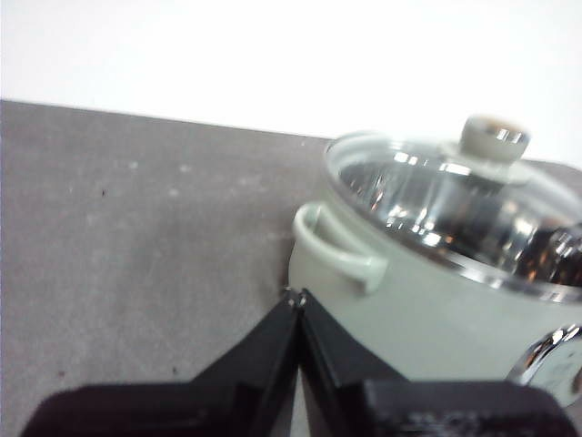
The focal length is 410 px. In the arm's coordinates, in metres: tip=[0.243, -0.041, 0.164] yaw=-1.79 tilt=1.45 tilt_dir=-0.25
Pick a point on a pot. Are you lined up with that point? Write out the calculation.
Pot: pixel (436, 320)
Going straight down, the gripper lands: below the picture
Offset right in the picture ≈ 0.096 m
Offset up in the picture ≈ 0.081 m
Picture right, in the arm's axes = (cos(yaw), sin(yaw)) = (cos(-1.79), sin(-1.79)) = (-0.217, -0.976)
Picture up, in the arm's axes = (-sin(yaw), cos(yaw)) = (0.976, -0.217)
Move = offset right × picture right + offset up × picture up = 0.096 × (-0.217, -0.976) + 0.081 × (0.976, -0.217) = (0.058, -0.111) m
New position = tip + move = (0.243, -0.041) + (0.058, -0.111) = (0.301, -0.152) m
Distance to move = √(0.058² + (-0.111)²) = 0.125 m
Lined up (within 0.02 m)? 0.125 ≥ 0.02, so no
